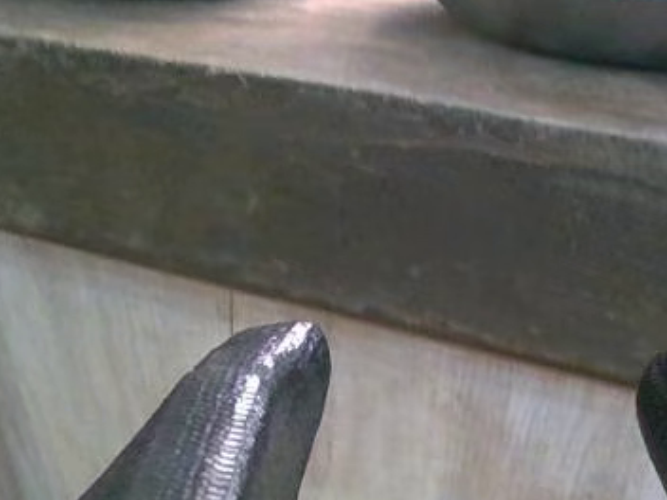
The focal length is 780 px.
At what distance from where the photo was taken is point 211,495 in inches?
2.50

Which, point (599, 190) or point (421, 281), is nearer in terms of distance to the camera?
point (599, 190)

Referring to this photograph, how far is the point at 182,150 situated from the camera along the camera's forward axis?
0.26 meters

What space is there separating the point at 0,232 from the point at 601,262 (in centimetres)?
23.4

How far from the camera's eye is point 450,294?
238mm

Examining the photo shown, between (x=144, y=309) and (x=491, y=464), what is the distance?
15.9cm

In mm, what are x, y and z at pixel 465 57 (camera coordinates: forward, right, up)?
(254, 44, 64)

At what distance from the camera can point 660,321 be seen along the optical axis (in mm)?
210

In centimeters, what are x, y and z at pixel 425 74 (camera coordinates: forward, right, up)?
(23.7, 2.9, 5.4)

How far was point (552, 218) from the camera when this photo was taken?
0.21 m

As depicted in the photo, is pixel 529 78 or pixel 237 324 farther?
pixel 237 324

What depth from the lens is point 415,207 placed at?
22.8 centimetres

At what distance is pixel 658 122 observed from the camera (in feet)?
0.66

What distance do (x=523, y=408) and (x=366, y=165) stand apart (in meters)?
0.11

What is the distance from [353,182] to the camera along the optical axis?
0.23 m

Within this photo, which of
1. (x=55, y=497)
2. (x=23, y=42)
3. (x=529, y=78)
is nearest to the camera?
(x=529, y=78)

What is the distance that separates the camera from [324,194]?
0.789 ft

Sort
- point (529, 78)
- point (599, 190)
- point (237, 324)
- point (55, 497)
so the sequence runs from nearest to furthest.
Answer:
point (599, 190) → point (529, 78) → point (237, 324) → point (55, 497)

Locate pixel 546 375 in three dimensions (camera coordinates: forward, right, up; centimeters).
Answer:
(26.3, 7.6, -4.4)

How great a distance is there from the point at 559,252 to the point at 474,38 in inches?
4.01

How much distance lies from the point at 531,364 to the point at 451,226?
0.07 meters

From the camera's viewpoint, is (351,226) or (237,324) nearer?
(351,226)

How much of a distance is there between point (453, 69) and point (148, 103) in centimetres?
9.7
